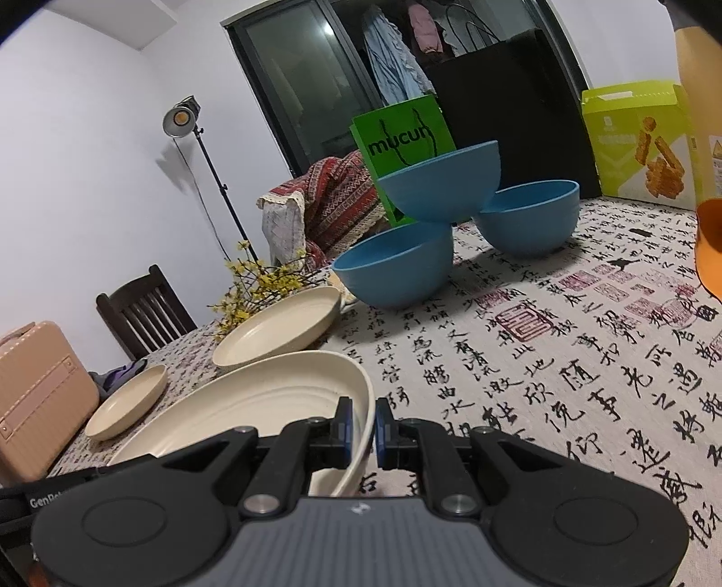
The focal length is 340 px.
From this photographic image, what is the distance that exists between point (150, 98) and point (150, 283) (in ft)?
4.569

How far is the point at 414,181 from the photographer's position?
1.014ft

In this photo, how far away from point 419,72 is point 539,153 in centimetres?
228.7

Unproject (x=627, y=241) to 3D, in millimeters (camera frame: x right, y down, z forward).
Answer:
(312, -99, 294)

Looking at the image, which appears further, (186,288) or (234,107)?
(234,107)

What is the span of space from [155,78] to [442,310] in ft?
7.689

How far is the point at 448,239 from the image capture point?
340 millimetres

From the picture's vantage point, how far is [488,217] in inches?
13.19

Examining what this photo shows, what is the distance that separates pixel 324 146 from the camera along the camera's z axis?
74.29 inches

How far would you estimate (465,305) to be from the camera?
1.084 ft

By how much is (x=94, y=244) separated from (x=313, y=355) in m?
1.178

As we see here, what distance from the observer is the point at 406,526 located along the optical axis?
4.9 cm

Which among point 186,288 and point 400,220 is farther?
point 186,288

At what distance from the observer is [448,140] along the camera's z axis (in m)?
0.555

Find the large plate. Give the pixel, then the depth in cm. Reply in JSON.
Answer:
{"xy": [253, 407], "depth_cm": 20.5}

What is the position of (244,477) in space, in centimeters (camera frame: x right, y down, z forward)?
(-3.0, 3.9, 7.6)

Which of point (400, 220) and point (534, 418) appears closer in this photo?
point (534, 418)

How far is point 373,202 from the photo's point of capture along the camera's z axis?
1.126 m
